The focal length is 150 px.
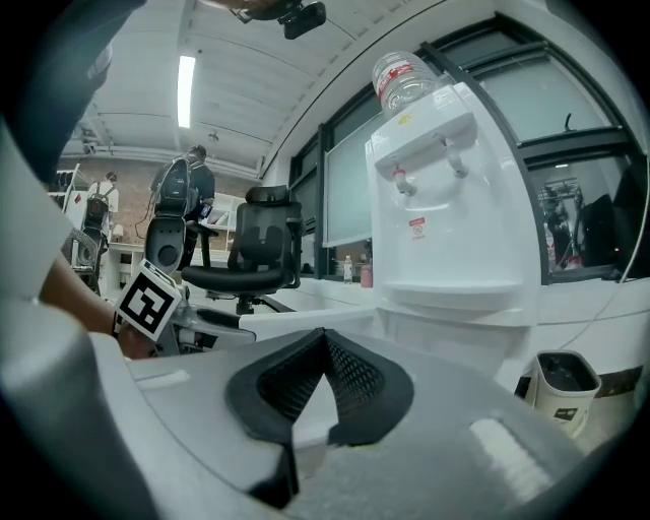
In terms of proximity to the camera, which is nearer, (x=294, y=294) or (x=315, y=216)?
(x=294, y=294)

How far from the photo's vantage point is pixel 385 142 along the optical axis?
0.305 metres

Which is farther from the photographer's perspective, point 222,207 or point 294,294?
point 222,207

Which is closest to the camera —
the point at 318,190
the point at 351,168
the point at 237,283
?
the point at 237,283

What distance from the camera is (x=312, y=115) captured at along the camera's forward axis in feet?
5.422

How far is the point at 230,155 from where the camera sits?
2.536 m

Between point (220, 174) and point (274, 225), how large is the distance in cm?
278.5

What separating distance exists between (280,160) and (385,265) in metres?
2.818

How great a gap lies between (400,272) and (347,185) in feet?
4.490

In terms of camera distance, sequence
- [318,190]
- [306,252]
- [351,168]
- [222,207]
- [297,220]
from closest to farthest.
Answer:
[297,220], [351,168], [318,190], [306,252], [222,207]

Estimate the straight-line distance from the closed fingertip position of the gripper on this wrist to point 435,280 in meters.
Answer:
0.250

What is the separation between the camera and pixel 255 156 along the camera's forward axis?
2.703 meters

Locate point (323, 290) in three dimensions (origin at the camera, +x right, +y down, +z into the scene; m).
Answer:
(-0.010, 0.255, 1.094)

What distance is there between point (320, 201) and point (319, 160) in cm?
56.5

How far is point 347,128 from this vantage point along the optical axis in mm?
1567

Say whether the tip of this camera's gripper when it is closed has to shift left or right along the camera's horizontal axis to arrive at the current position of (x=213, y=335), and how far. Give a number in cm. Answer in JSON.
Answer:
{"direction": "left", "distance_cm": 14.3}

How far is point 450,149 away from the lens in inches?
7.05

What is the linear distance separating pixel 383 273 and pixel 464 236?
0.562 ft

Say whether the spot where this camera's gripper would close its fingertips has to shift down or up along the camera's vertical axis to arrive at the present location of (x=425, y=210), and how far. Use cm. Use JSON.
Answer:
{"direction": "up", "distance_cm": 14.2}

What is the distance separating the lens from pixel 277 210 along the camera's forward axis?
1.117 m

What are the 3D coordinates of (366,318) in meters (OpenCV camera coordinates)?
(0.091, 0.138, 0.319)

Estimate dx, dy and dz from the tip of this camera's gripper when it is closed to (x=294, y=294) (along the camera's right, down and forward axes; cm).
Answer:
(-29.3, 32.0, 134.8)

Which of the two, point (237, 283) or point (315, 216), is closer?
point (237, 283)

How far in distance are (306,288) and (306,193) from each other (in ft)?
4.725

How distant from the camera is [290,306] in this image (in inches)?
58.17

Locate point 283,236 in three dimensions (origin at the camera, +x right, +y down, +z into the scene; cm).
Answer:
(-28.3, -13.6, 103.9)

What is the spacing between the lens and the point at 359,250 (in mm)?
1397
